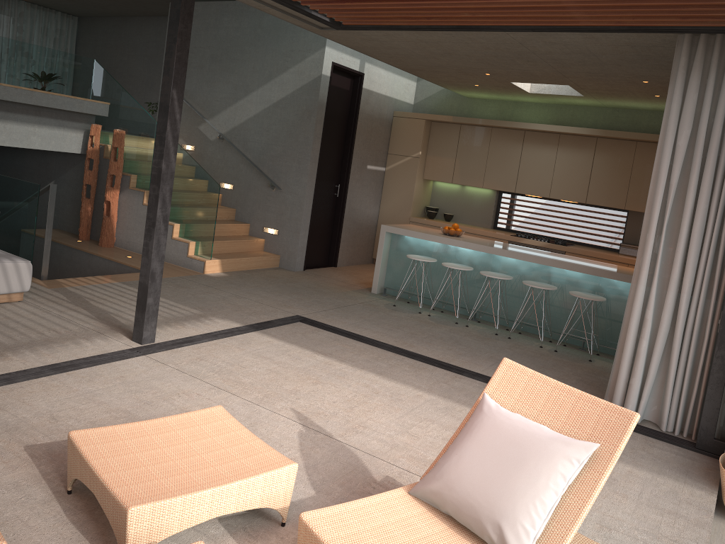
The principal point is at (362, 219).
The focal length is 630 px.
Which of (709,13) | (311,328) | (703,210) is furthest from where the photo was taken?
(311,328)

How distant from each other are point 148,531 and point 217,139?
7.83 meters

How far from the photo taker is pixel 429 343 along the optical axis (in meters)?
6.12

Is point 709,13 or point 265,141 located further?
point 265,141

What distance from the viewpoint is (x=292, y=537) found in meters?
2.74

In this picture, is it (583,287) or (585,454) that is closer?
(585,454)

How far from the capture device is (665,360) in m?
4.75

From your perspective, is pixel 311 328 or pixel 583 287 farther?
pixel 583 287

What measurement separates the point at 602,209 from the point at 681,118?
15.9 feet

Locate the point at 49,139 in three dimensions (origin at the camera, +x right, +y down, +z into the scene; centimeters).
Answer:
(-425, -108, 849)

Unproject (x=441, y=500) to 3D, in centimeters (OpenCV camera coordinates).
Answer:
(32, 115, 257)

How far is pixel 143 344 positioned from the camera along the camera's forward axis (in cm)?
488

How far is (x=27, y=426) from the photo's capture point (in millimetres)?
3373

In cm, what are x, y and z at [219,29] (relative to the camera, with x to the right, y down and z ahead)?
(-220, -293, 963)

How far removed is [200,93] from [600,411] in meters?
8.55

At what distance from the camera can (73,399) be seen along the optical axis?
12.4 feet

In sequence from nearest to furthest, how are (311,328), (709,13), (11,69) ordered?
(709,13)
(311,328)
(11,69)

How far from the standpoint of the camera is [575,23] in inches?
164

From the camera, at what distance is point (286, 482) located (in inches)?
109

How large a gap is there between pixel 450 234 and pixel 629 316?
314 centimetres

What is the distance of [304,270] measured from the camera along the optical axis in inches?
354

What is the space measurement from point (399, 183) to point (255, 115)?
8.52ft

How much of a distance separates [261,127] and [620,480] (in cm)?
685
